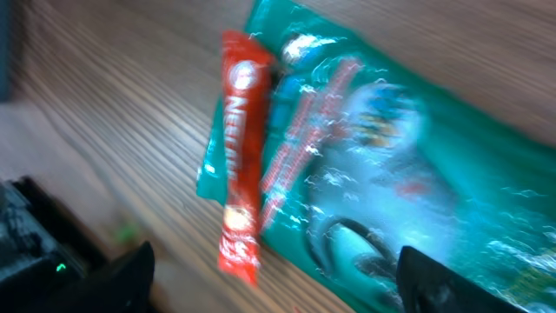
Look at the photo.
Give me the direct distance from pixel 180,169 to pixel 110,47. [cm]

~11.4 centimeters

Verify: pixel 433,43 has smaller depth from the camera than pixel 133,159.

yes

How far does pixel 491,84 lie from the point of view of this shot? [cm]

~12.0 centimeters

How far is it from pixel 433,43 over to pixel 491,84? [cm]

~3.0 centimeters

